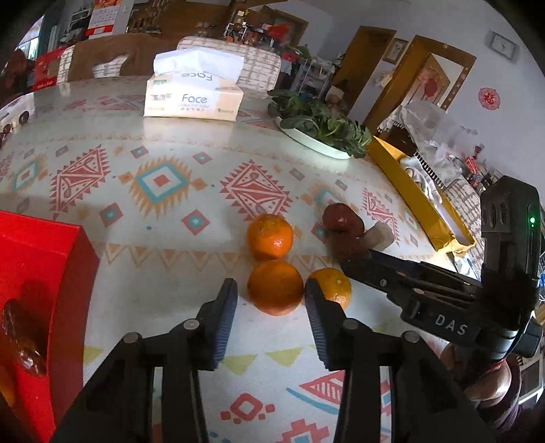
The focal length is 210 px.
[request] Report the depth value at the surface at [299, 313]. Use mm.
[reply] 135 mm.
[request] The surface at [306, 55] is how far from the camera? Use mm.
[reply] 2905 mm.
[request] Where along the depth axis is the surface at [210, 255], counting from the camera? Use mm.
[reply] 140 mm.
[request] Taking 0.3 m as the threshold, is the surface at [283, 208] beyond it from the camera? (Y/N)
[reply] N.
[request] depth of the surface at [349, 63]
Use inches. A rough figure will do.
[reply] 101 in.
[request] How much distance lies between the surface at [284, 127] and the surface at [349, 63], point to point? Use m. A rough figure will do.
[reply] 3.73 m.
